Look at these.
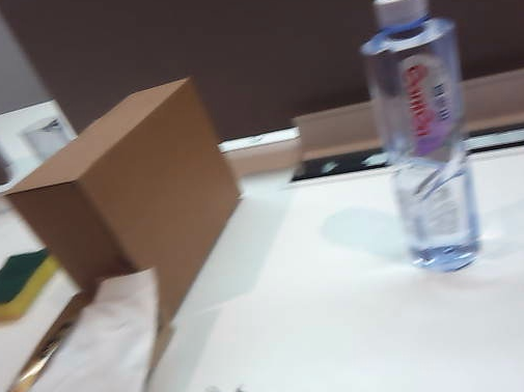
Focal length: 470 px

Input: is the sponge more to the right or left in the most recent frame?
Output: left
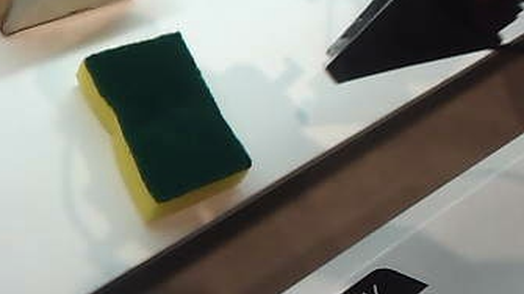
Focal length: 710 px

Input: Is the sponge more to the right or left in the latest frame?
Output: left
